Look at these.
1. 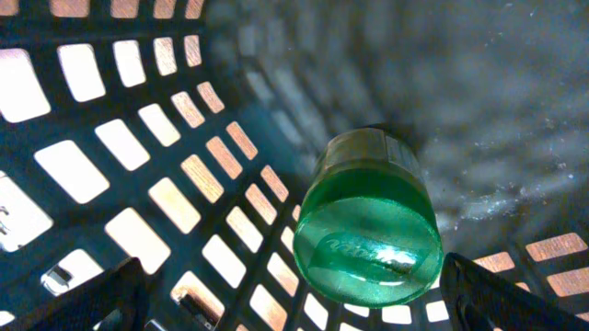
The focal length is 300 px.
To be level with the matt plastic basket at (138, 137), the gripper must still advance five centimetres.
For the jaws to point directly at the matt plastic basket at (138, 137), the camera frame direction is up.
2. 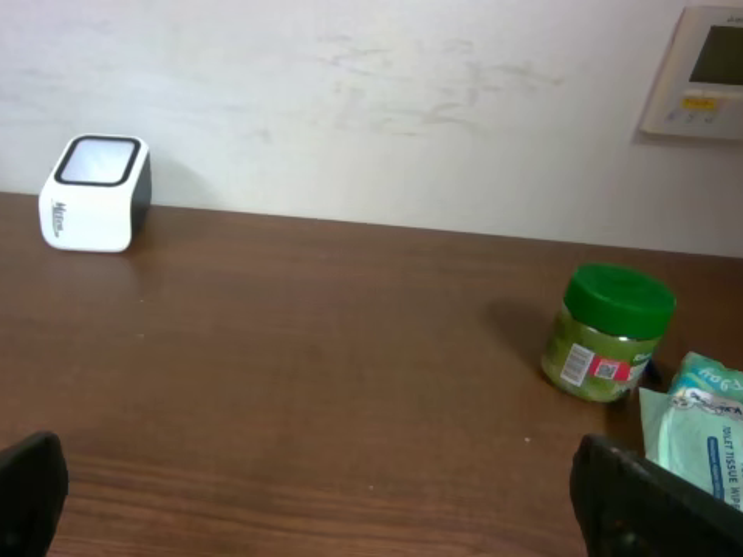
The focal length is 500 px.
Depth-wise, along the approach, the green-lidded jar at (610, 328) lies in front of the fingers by twenty-three centimetres.
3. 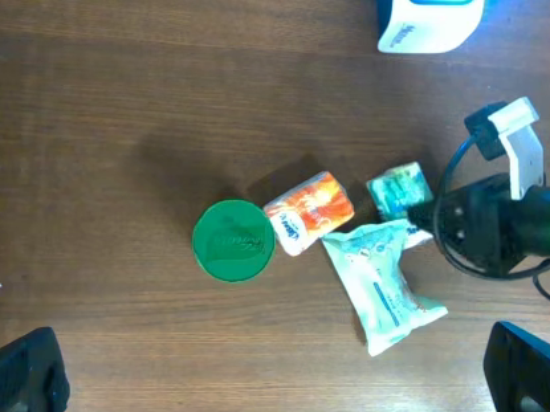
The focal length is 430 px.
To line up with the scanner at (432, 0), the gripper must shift right.
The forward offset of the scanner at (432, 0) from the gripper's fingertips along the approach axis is thirty-six centimetres.
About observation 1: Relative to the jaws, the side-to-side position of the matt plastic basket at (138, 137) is seven centimetres left.
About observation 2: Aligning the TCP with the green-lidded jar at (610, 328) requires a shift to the right.
